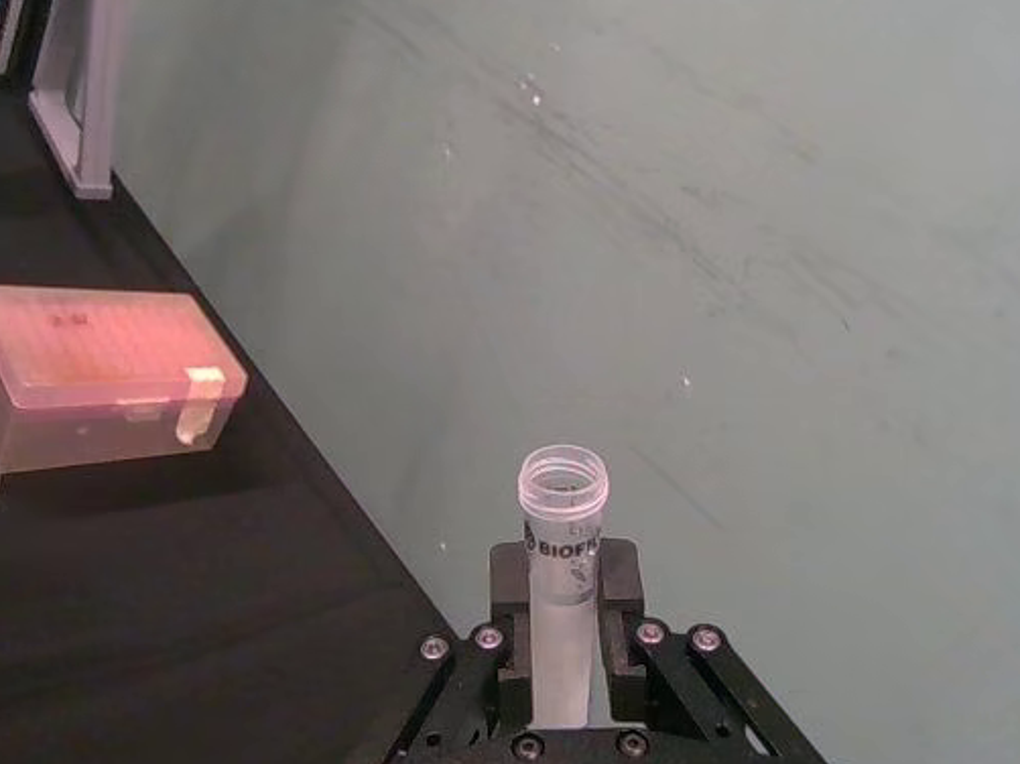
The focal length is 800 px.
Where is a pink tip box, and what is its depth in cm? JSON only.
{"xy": [94, 376], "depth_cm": 38.4}
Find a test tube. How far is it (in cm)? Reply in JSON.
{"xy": [565, 539], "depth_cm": 14.6}
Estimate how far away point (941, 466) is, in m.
0.609
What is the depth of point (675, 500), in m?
0.748
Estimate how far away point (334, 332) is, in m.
1.042
